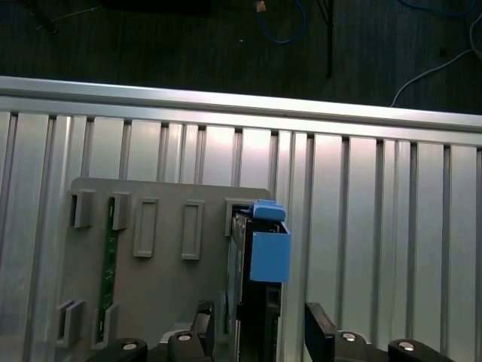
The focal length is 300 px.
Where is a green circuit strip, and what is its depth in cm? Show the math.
Position in the image: (106, 299)
Endpoints: (102, 340), (115, 202)
Span in the image = √((115 − 102)² + (340 − 202)²) = 139 px
Actual span ≈ 12.9 cm
Distance = focal length × actual span / span in the image = 300 × 12.9 / 139 = 27.8 cm
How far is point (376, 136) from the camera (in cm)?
33.0
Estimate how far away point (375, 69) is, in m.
1.207
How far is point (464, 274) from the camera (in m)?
0.326
